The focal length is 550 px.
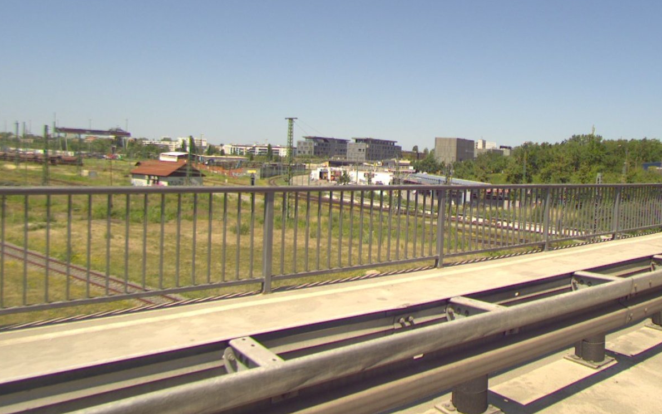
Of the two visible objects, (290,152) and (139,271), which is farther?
(290,152)

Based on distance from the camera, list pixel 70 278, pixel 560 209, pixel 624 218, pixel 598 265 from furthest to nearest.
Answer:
pixel 70 278
pixel 624 218
pixel 560 209
pixel 598 265

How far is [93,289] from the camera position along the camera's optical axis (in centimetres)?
3918

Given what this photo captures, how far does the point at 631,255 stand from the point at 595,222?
121cm

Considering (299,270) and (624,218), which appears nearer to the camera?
(624,218)

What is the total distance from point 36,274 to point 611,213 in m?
43.5

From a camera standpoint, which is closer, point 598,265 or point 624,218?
point 598,265

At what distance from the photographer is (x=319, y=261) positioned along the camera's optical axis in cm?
5032

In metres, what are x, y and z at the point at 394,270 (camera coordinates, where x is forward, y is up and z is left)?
(46.94, -5.12, -5.49)

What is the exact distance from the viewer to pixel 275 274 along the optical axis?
146ft

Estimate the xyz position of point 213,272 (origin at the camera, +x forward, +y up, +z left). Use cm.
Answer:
(4459, -486, 890)

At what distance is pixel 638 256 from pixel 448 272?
39.0 metres

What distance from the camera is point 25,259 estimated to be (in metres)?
51.3

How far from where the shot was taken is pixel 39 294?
37431 mm

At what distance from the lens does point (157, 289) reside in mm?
41012

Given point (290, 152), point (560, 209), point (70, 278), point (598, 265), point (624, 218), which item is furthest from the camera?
point (290, 152)

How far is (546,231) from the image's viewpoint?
8.01 meters

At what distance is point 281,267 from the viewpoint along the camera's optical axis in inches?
1873

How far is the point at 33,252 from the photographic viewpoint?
178 ft

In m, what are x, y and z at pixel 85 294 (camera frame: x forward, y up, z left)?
(38.22, -5.34, 15.62)

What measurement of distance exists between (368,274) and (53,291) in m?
21.3

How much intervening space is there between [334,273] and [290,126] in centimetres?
3313

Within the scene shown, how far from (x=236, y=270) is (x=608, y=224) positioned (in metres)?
38.5
